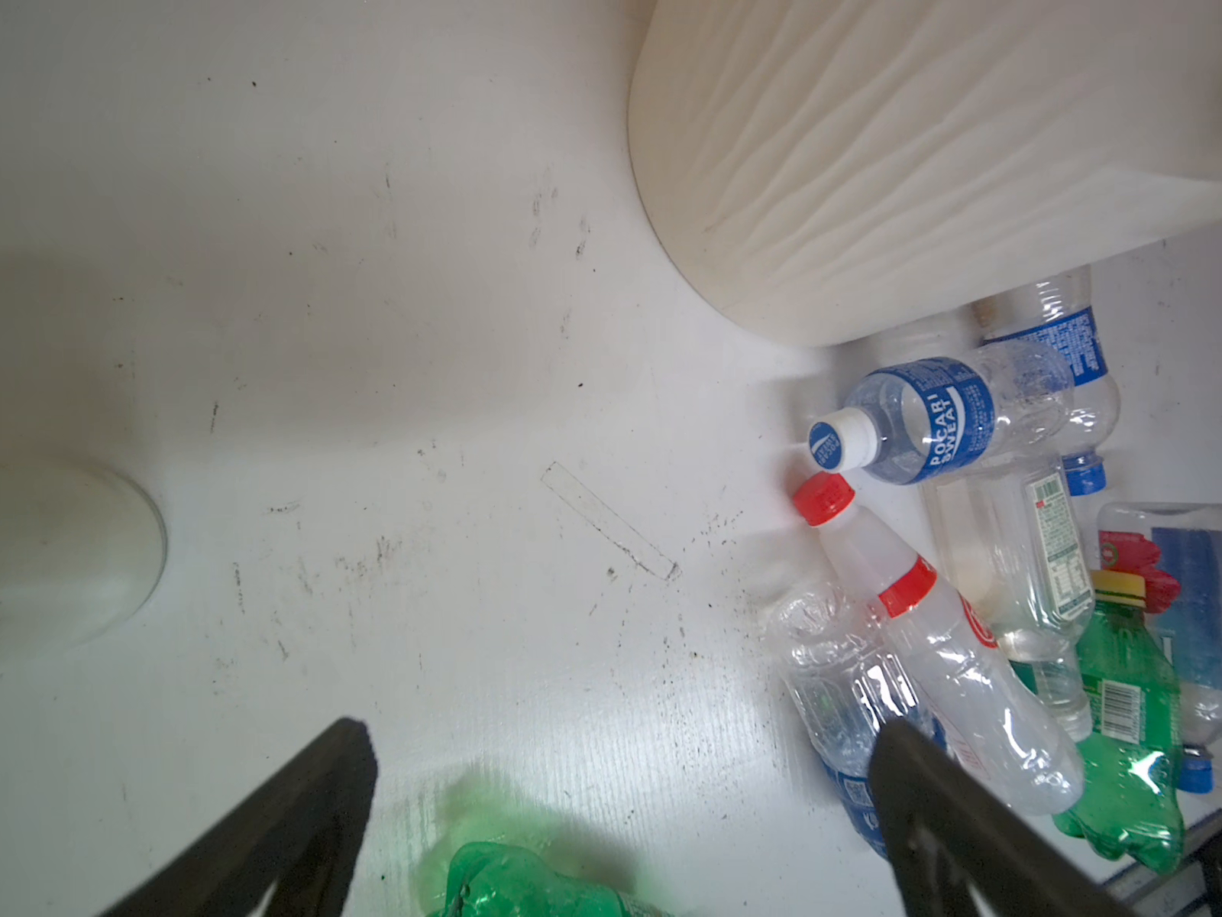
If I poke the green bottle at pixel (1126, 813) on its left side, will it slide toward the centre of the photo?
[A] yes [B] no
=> B
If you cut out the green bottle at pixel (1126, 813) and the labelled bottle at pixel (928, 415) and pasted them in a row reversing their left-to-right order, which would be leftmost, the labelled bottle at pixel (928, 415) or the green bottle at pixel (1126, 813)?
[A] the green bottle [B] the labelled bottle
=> A
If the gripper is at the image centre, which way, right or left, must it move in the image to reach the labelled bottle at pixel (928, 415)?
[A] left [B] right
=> B
